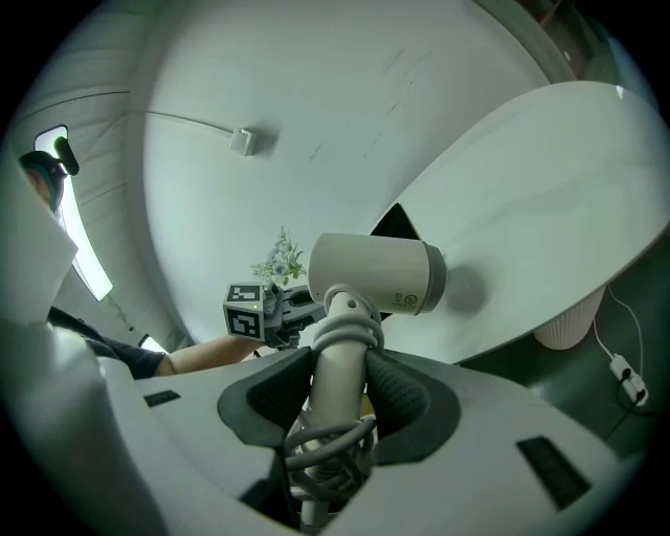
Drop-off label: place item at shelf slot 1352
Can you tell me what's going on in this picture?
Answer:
In a fisheye view, a dark-tipped gripper holds a pale hair dryer near a white tabletop, while a person's arm is visible at the left beside a second device with black-and-white square markers.
Give me the depth of the spot at pixel 324,359. Answer in inches. Roughly is fine.
Answer:
4
How far into the scene is the hair dryer near 372,274, counting from the camera? Answer in inches. Roughly is fine.
Answer:
5
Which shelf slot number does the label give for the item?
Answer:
The label gives shelf slot 1352.
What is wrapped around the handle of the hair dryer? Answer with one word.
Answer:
Cord
Need depth of the spot at pixel 411,133 from the camera. Answer in inches. Roughly is fine.
Answer:
16
